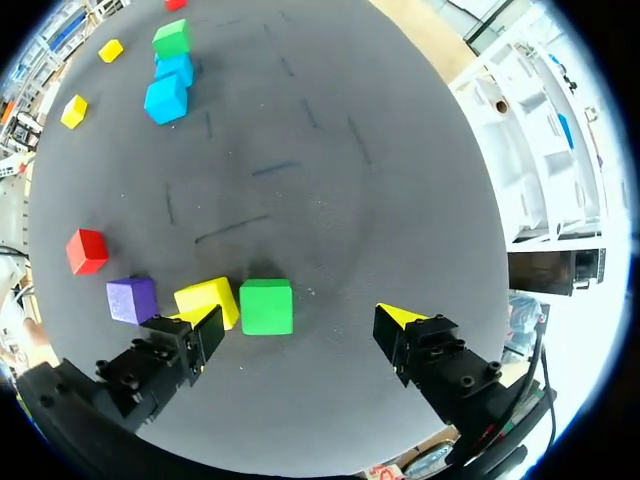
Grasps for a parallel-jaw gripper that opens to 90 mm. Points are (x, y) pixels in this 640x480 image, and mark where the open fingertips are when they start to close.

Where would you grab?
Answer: [[247, 243], [290, 348]]

